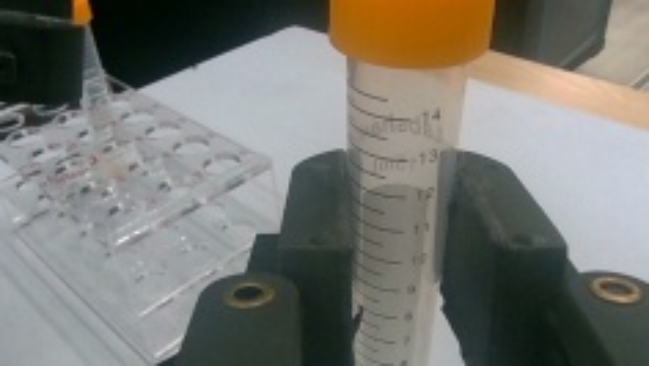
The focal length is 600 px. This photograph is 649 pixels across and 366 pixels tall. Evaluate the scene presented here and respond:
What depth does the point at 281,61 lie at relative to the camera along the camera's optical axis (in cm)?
53.8

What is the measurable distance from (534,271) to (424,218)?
0.018 metres

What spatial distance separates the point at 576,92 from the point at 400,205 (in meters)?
0.465

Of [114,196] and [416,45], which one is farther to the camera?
[114,196]

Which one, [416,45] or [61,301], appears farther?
[61,301]

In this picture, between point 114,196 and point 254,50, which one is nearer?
point 114,196

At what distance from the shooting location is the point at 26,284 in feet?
1.041

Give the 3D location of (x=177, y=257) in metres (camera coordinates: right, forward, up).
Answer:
(-0.077, 0.318, -0.039)

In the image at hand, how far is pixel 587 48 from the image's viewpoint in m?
1.927

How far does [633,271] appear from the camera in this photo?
29.3 cm

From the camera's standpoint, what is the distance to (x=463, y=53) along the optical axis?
0.228 ft

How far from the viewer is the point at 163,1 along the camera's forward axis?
0.944 meters

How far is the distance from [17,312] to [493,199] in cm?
28.9

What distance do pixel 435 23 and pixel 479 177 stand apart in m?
0.030

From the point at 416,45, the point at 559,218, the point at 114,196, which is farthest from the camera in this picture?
the point at 559,218

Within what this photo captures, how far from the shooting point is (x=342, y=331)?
0.075 meters

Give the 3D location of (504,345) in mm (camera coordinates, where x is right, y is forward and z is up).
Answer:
(23, 74, -21)

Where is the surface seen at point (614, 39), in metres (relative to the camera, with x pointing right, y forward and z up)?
(1.136, 2.303, 0.559)

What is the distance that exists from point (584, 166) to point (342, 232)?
340mm

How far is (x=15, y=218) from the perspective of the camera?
36.0 centimetres

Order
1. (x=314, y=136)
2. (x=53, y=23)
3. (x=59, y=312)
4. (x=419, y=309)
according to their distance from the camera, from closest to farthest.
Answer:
(x=419, y=309) → (x=53, y=23) → (x=59, y=312) → (x=314, y=136)

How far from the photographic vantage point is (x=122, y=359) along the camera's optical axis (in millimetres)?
272

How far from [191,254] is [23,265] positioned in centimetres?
9.4
